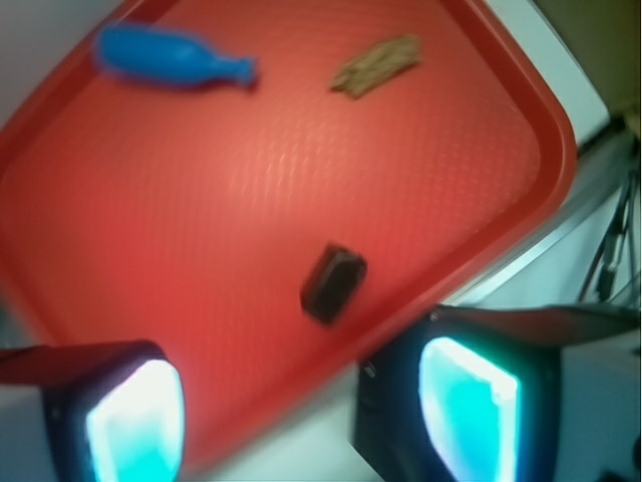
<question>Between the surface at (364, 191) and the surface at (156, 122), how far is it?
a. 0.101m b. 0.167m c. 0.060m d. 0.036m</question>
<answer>b.</answer>
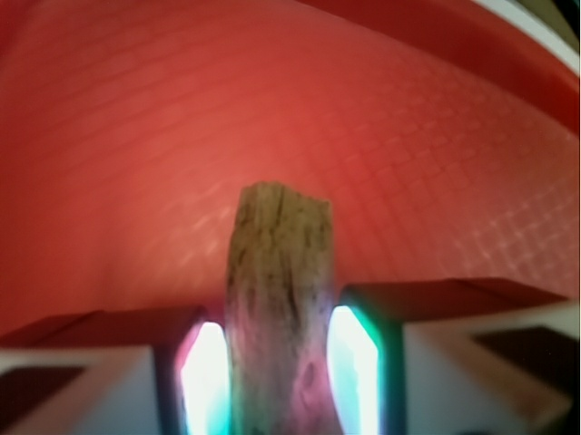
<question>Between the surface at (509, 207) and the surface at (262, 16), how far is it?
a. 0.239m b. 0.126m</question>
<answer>b.</answer>
